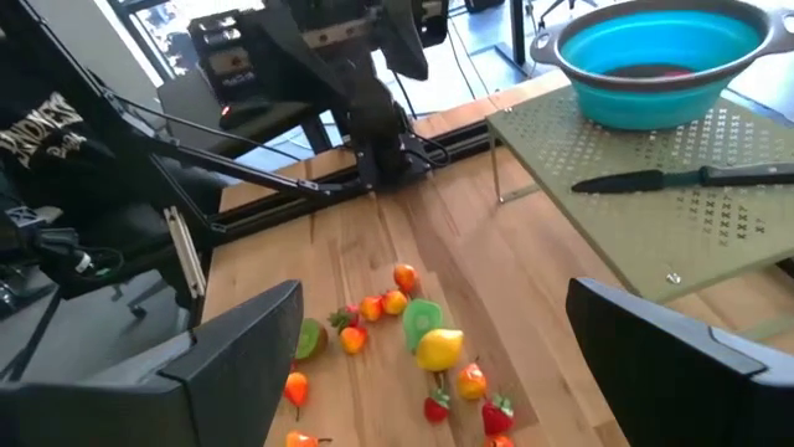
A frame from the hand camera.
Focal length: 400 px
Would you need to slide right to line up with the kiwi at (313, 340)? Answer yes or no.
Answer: no
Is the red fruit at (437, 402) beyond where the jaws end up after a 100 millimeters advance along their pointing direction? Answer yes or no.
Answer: yes
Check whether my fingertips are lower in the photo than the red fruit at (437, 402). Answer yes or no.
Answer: no
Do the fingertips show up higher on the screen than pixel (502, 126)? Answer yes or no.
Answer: no
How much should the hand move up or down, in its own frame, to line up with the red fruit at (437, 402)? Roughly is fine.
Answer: down: 269 millimeters
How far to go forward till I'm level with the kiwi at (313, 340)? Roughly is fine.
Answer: ~315 millimeters
